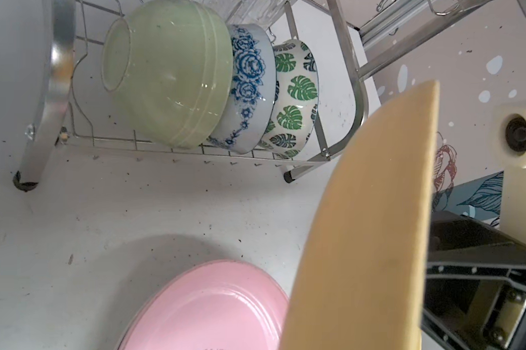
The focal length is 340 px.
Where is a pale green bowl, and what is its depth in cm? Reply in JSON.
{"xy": [166, 64], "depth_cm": 23.9}
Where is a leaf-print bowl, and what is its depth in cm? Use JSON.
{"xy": [297, 85], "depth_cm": 32.5}
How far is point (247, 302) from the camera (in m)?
0.343
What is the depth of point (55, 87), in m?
0.189
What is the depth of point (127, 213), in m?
0.323
